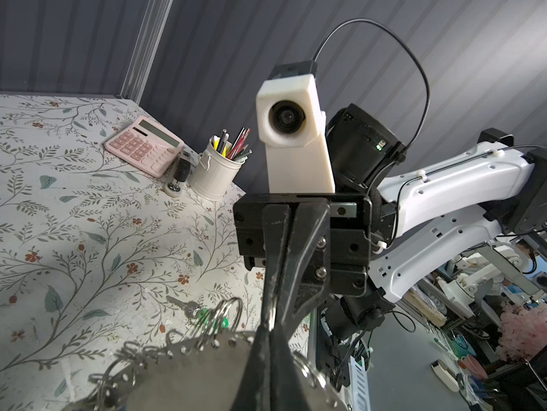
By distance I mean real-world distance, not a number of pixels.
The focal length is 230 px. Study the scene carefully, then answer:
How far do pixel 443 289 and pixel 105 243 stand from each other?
1.416 meters

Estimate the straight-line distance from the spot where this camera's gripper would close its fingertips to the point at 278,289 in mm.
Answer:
25

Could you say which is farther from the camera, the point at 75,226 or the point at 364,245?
the point at 75,226

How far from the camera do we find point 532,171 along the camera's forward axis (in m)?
0.291

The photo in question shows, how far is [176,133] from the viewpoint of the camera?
738mm

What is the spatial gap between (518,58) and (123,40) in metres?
0.944

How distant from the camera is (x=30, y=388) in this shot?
7.85 inches

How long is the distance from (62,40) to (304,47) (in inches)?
21.15

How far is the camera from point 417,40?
1.787ft

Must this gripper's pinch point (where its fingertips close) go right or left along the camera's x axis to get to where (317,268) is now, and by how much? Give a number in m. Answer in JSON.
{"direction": "right", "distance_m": 0.032}

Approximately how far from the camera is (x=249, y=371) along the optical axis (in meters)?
0.069

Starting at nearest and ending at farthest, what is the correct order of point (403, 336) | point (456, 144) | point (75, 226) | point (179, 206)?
1. point (75, 226)
2. point (179, 206)
3. point (456, 144)
4. point (403, 336)

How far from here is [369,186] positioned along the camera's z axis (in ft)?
0.760

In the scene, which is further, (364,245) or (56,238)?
(56,238)

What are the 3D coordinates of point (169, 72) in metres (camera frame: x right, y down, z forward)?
(-0.311, -0.367, 0.677)

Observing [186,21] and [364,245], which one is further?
[186,21]

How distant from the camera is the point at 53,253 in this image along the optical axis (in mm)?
283

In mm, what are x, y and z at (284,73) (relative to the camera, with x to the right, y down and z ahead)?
(6, -73, 136)

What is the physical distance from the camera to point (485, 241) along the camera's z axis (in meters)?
0.345

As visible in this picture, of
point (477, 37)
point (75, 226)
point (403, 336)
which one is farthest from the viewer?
point (403, 336)

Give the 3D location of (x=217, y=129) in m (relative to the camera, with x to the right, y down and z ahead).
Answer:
(-0.175, -0.218, 0.708)

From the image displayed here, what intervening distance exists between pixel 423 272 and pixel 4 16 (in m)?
0.812

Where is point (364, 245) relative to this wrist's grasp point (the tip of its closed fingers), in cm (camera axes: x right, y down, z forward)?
(6.9, -2.3, 7.7)

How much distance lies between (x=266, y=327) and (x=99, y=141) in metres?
0.555

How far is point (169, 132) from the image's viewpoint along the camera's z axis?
59.1cm

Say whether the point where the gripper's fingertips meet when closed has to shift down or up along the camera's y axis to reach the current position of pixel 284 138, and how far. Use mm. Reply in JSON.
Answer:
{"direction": "up", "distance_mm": 90}

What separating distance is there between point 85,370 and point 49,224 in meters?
0.189
